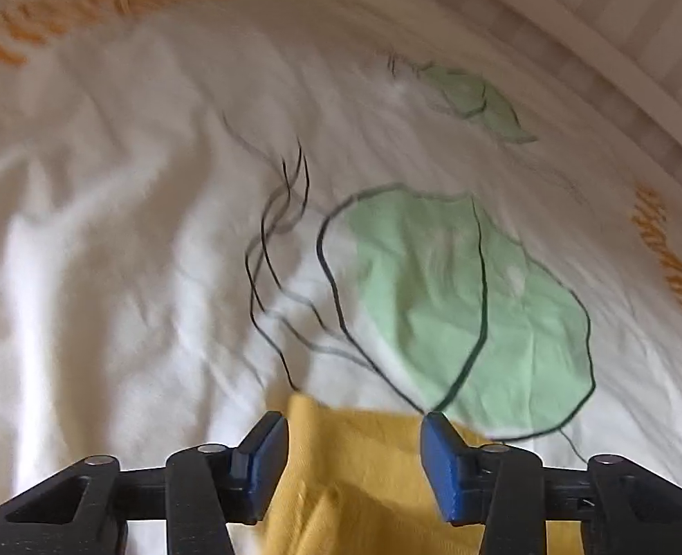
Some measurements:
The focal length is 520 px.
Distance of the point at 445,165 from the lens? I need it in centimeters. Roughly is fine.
About 51 centimeters
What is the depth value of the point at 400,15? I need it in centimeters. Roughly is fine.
About 86 centimeters
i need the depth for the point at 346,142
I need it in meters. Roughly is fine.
About 0.44 meters
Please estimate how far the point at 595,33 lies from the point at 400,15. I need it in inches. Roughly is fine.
About 16 inches
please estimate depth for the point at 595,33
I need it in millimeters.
About 863 millimeters
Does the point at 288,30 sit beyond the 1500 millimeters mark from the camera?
No
